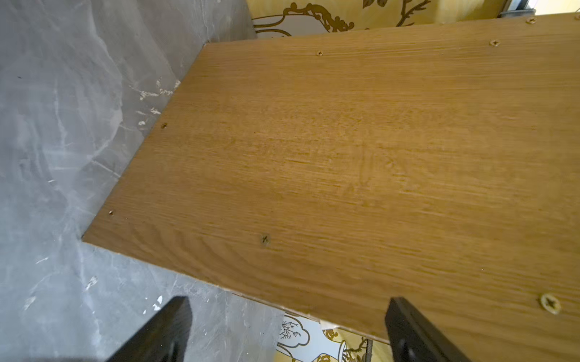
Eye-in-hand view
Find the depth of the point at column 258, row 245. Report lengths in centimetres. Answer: It's 17.4 cm away.
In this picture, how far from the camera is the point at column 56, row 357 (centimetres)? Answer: Roughly 20.2 cm from the viewpoint.
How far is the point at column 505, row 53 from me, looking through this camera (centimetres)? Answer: Roughly 19.7 cm.
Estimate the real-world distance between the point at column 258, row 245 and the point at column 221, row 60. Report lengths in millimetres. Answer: Looks like 224 mm.
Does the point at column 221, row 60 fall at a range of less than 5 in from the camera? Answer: no
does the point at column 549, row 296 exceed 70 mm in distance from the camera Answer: yes
